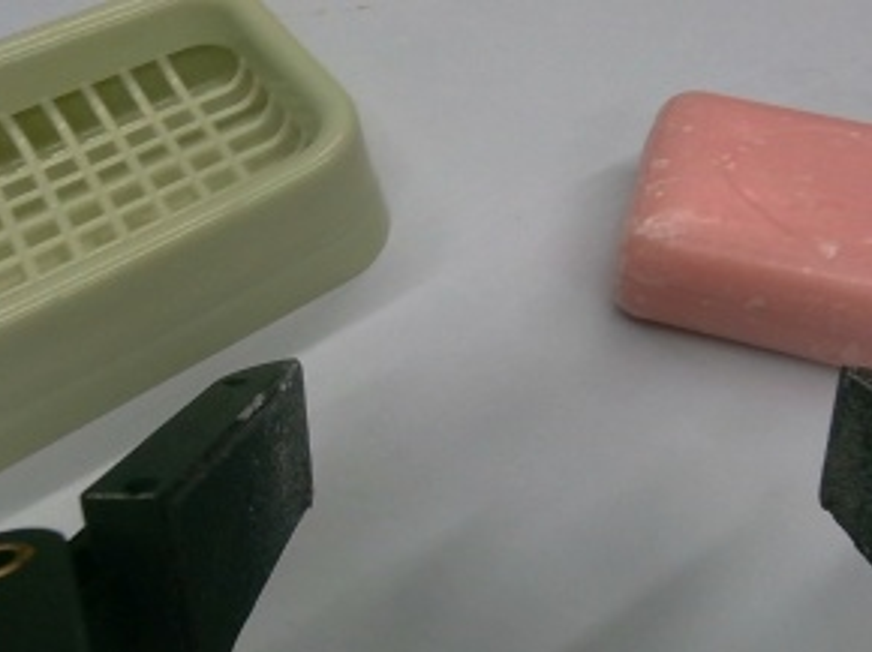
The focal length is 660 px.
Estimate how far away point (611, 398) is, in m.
0.140
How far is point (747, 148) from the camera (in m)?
0.138
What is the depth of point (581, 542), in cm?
12.5
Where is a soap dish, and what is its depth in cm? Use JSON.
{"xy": [91, 226], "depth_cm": 14.4}
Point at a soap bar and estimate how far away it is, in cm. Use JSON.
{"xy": [822, 232], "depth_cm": 12.7}
